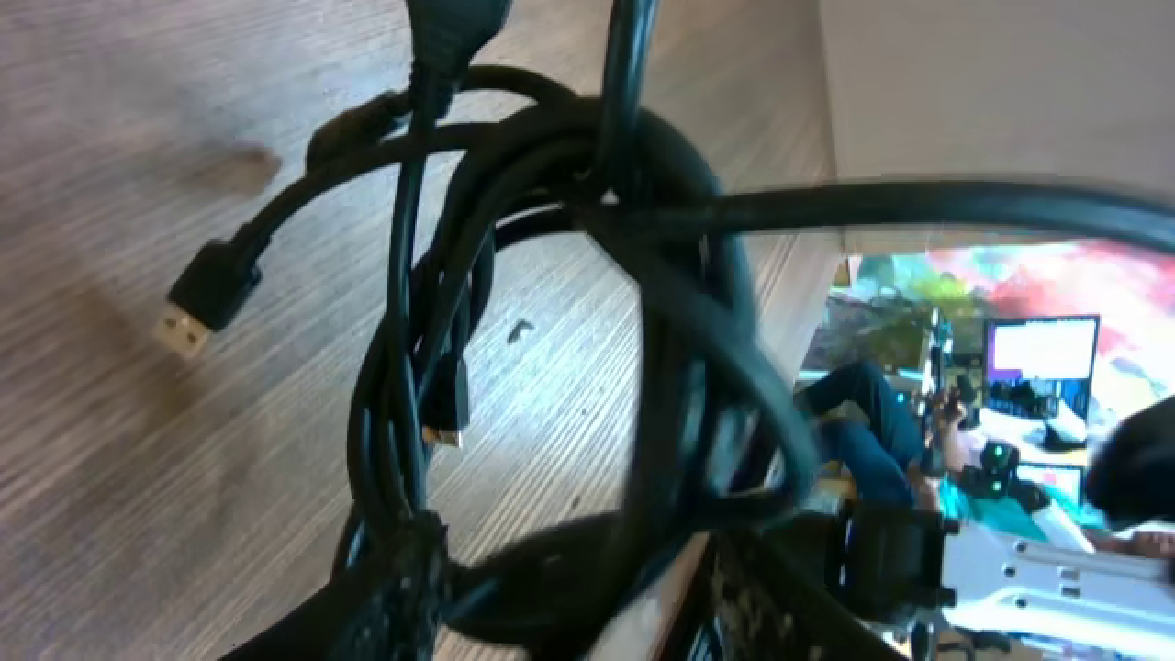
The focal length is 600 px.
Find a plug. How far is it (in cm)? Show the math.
Position in the image: (217, 281)
Edge pixels: (177, 279), (230, 318)
Apparent span = √((230 − 177)² + (318 − 279)²) = 66 px
Physical span ≈ 1.6 cm
Distance from the camera = focal length × physical span ÷ apparent span = 600 × 1.6 ÷ 66 = 14.5 cm
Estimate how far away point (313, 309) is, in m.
0.20
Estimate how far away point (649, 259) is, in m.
0.09
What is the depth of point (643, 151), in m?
0.09
